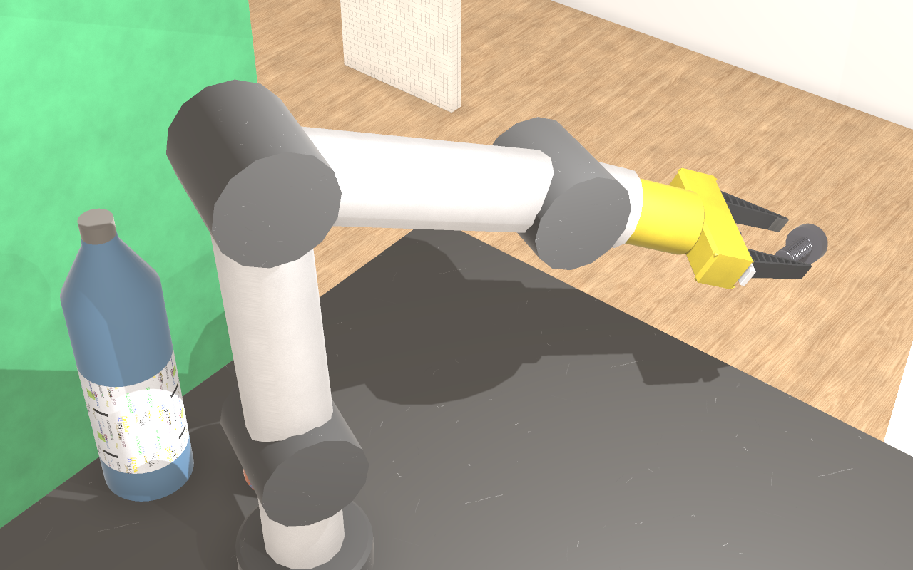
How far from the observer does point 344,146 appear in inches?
39.36

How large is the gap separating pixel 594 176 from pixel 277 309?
302 mm

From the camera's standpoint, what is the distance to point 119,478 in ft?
4.285

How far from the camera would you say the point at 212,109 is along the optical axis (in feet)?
3.150

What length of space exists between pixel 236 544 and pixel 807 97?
7.873 ft

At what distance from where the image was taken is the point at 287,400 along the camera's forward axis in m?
1.079

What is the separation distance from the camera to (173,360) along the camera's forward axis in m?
1.262

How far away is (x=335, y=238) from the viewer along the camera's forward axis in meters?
2.866

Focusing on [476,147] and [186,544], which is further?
[186,544]

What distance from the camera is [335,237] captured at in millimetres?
2868

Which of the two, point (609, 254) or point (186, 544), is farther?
point (609, 254)

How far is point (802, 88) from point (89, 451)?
211.2 centimetres

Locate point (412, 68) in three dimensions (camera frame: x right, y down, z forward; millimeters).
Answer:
(-104, -517, 3240)

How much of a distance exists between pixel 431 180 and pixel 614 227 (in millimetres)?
213

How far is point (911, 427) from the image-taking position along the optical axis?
1.624m

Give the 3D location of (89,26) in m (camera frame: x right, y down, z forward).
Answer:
(-0.412, -0.291, 1.530)

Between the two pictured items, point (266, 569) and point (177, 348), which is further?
point (177, 348)
